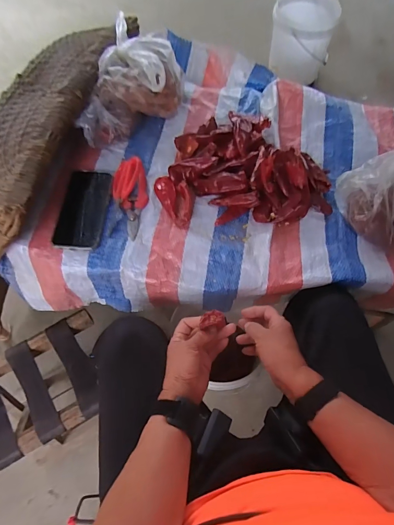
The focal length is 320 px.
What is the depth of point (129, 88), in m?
0.560
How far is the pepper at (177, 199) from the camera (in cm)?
58.5
